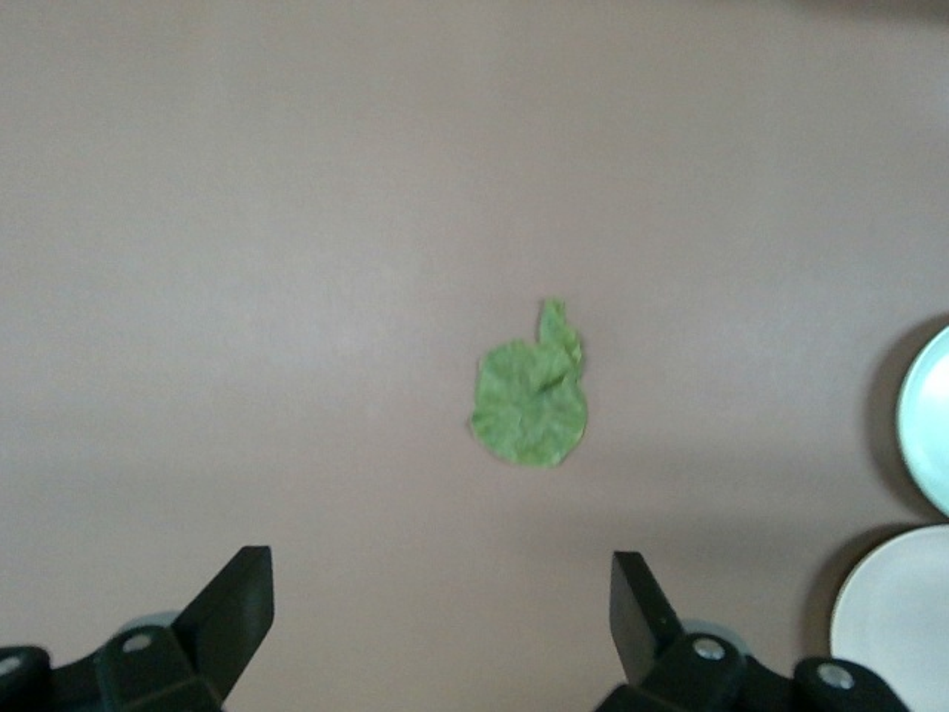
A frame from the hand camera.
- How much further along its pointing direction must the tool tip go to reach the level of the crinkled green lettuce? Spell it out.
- Thirty-five centimetres
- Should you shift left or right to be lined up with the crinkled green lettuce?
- Right
